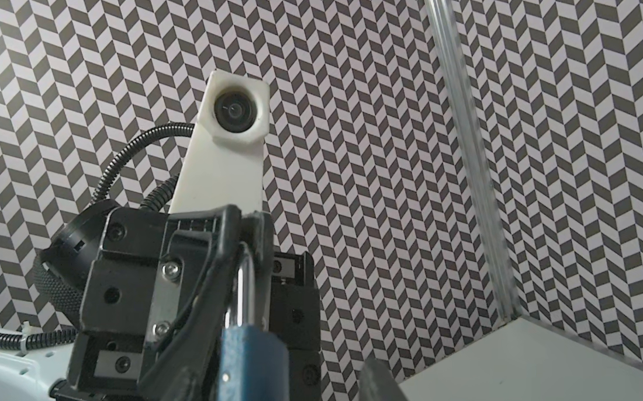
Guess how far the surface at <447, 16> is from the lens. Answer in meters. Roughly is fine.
Its depth is about 0.77 m.
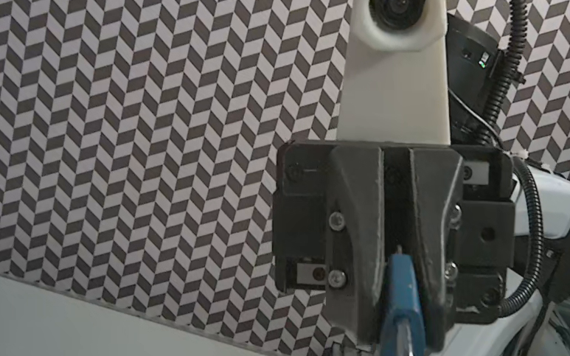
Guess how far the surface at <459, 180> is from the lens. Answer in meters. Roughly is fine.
Its depth is about 0.18 m.
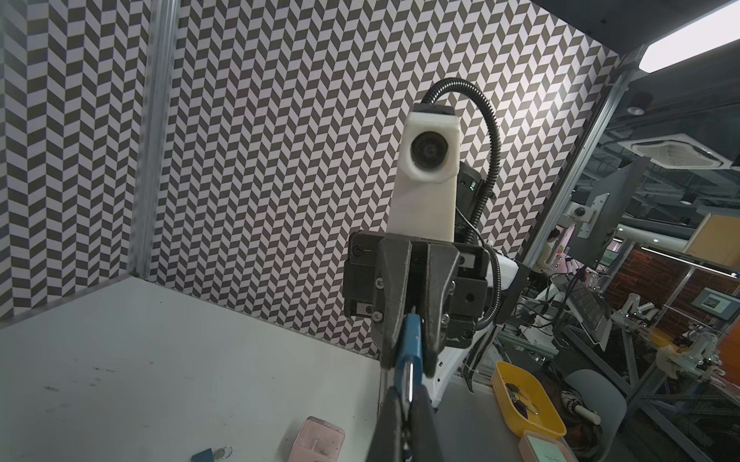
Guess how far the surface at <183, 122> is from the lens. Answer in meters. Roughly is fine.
Its depth is about 0.62 m.
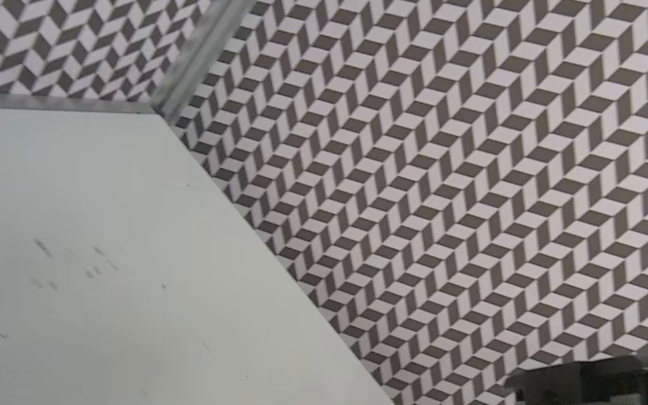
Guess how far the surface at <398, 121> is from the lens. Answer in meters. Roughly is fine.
Its depth is about 0.75 m.
